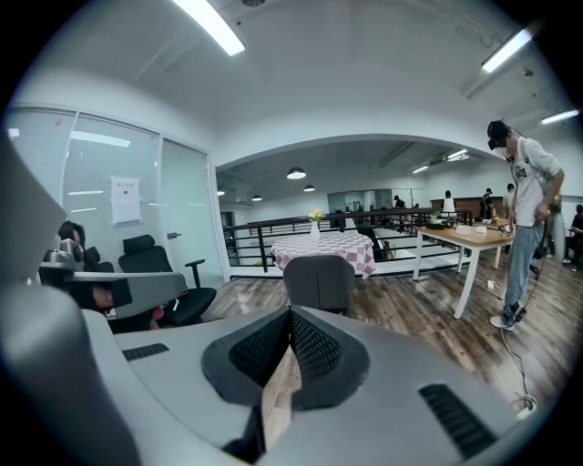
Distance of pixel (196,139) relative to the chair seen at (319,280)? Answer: 2.7 m
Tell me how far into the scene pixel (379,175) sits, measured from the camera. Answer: 4.9 m
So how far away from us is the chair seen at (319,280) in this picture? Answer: 0.7 m
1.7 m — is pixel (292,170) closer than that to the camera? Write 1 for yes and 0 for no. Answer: 0
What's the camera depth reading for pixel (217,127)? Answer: 2.1 m
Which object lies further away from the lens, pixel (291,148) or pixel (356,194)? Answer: pixel (356,194)
